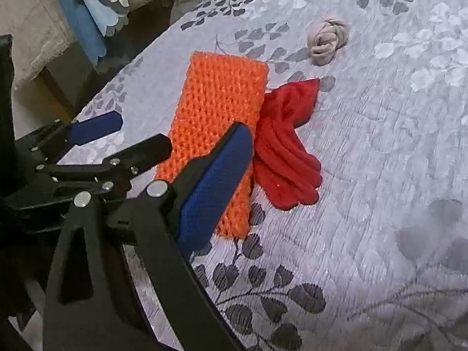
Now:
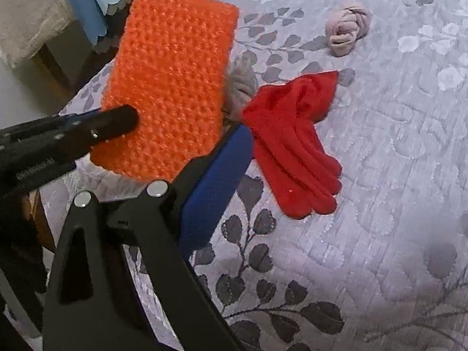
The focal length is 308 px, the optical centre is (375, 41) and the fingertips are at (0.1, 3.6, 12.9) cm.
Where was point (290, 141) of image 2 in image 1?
[274, 143]
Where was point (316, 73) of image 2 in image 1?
[299, 81]
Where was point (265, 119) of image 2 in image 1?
[253, 124]
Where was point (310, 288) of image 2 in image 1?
[296, 272]
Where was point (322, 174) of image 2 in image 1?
[304, 171]
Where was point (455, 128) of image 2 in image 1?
[426, 124]
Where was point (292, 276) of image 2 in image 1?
[280, 261]
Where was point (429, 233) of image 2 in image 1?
[401, 219]
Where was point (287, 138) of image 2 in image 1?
[272, 141]
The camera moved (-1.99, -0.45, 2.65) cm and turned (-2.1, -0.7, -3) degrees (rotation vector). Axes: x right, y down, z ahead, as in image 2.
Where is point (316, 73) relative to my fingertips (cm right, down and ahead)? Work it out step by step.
In image 1: (299, 81)
Lens distortion: too large to triangulate
Depth ≈ 28.1 cm
Right of the camera = (x − centre x) × depth ÷ focal length = (316 − 375) × 28.1 ÷ 308 = -5.4 cm
Down from the camera = (y − centre y) × depth ÷ focal length = (73 − 41) × 28.1 ÷ 308 = 2.9 cm
Offset = (right, down, depth) − fingertips = (-5.4, 2.9, 28.1) − (0.1, 3.6, 12.9) = (-5.5, -0.7, 15.2) cm
Between the fingers? no
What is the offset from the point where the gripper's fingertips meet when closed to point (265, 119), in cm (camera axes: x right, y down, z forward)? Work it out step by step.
In image 1: (253, 124)
Lens distortion: significant, but it mostly cancels in the depth
Corrected for the turn = (253, 124) rotated by (2.1, 0.7, 3) degrees = (255, 105)
Shift in y = 105 − 119 = -14 px
Pixels from centre = 105 − 41 = 64 px
Depth = (focal length × move down − pixels from centre × move ahead) ÷ shift = (308 × (-0.45) − 64 × 2.65) ÷ (-14) = (-138.6 − 169.6) ÷ (-14) = -308.2 ÷ (-14) = 22.0 cm
Right of the camera ≈ -8.5 cm
Down from the camera ≈ 6.0 cm
Offset = (right, down, depth) − fingertips = (-8.5, 6.0, 22.0) − (0.1, 3.6, 12.9) = (-8.6, 2.4, 9.1) cm
Between the fingers? no
